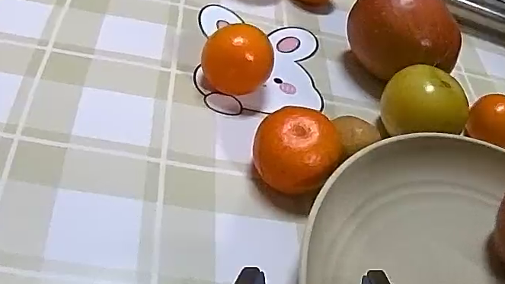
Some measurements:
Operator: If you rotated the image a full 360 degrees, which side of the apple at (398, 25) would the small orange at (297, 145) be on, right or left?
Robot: Left
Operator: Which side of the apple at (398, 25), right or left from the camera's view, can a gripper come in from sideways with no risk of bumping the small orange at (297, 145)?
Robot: Right
